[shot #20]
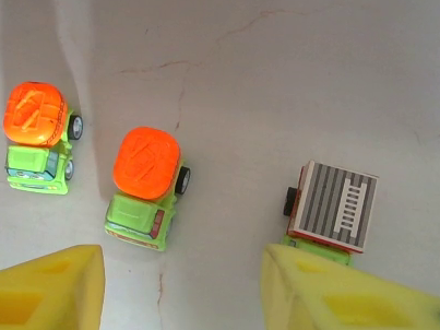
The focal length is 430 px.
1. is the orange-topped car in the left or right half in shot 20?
Left.
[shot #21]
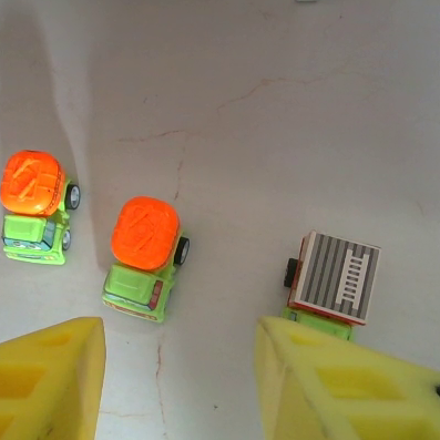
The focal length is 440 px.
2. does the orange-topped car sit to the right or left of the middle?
Left.
